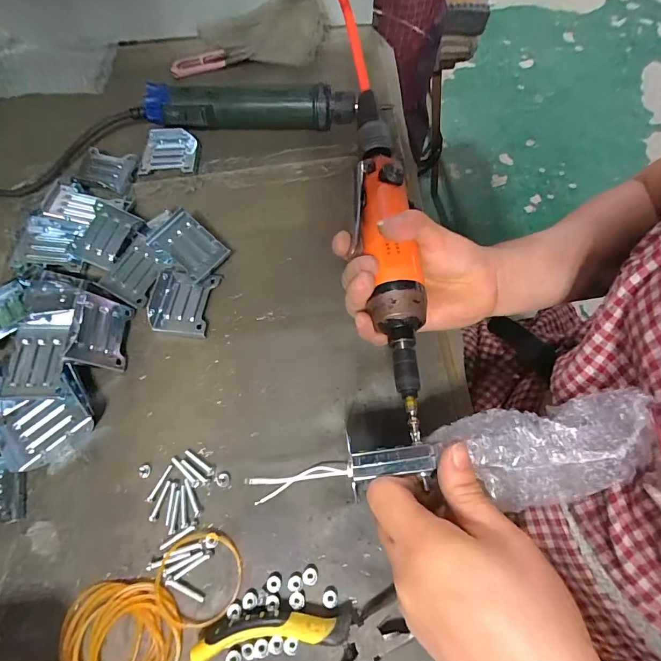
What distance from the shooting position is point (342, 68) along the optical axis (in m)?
0.481

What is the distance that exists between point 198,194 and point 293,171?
100 mm

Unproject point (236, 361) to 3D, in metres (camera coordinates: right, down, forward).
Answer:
(-0.076, 0.025, 0.308)

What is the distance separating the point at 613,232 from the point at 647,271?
0.378 feet

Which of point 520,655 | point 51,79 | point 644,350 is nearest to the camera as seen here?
point 520,655

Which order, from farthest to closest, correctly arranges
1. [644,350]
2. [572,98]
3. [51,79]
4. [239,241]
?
[572,98], [51,79], [239,241], [644,350]

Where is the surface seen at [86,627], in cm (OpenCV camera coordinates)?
(-15.4, 18.7, 23.3)

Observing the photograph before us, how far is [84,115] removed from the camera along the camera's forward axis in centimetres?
43.9

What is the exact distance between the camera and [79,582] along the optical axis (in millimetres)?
245

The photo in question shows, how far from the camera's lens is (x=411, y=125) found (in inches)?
38.75

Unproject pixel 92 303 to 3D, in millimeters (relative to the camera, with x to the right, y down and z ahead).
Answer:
(-192, -22, 304)

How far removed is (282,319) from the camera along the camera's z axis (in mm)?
323

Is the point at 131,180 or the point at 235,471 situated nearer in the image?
the point at 235,471

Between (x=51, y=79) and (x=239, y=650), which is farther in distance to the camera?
(x=51, y=79)

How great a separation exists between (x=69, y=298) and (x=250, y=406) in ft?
0.586

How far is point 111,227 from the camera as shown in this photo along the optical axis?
0.352m

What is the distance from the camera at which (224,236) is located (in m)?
0.365

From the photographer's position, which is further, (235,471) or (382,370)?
(382,370)

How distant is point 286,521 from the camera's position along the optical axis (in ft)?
0.842

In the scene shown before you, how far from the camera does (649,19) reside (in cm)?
165.5

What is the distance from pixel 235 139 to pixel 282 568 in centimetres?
41.0

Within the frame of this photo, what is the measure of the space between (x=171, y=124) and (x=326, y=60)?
0.209 meters

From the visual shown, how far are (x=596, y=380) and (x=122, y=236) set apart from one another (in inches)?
15.71
